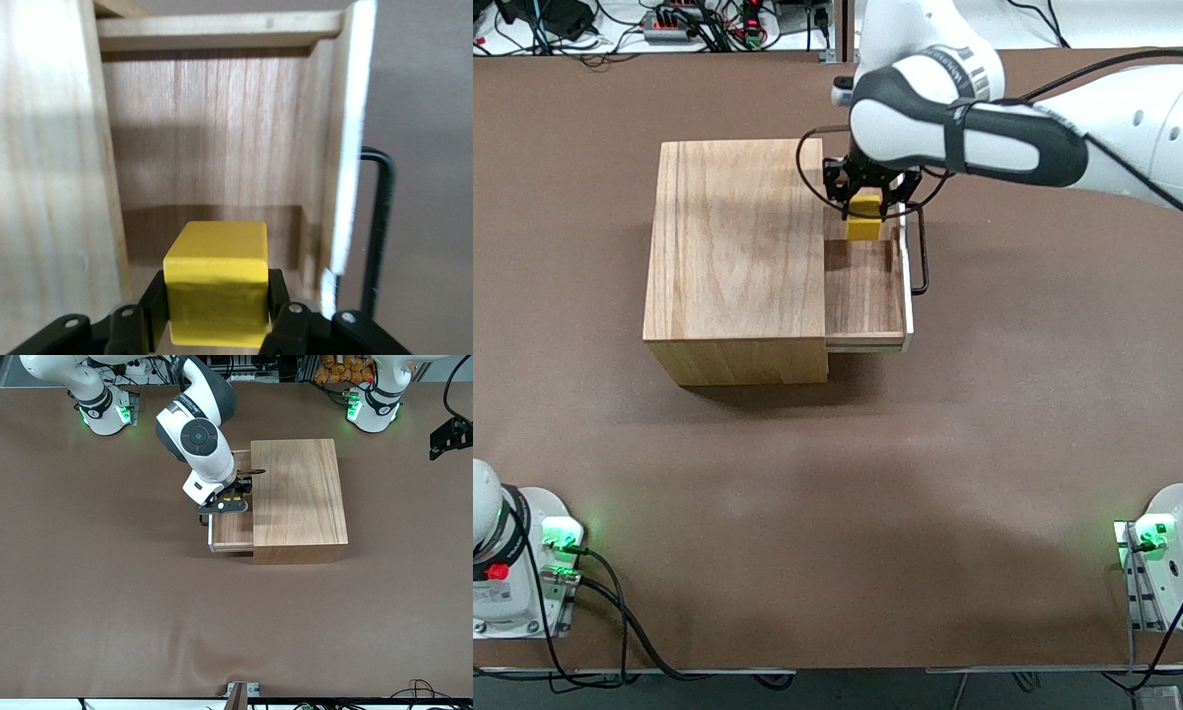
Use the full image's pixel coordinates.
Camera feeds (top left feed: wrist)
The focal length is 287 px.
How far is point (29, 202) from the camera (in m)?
0.149
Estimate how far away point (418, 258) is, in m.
0.355
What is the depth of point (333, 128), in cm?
15.3
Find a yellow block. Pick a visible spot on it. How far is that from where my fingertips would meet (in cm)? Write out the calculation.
Where the fingertips would meet: at (219, 282), depth ~ 16.4 cm
Yellow block: at (216, 283), depth ~ 13.9 cm
Forward = object depth - fingertip depth = 13.9 - 16.4 = -2.5 cm
Right of the fingertips ~ 0.0 cm
Down from the fingertips ~ -0.9 cm
Distance = sqrt(forward**2 + right**2 + down**2) = sqrt((-2.5)**2 + 0.0**2 + (-0.9)**2) = 2.7 cm
